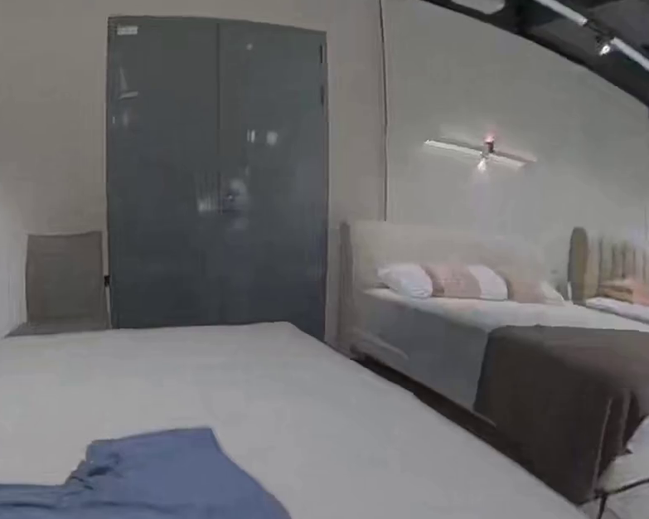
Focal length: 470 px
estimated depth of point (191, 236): 2.9 meters
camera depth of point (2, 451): 0.5 meters
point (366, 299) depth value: 3.0 meters
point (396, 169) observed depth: 3.4 meters
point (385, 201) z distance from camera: 3.4 meters
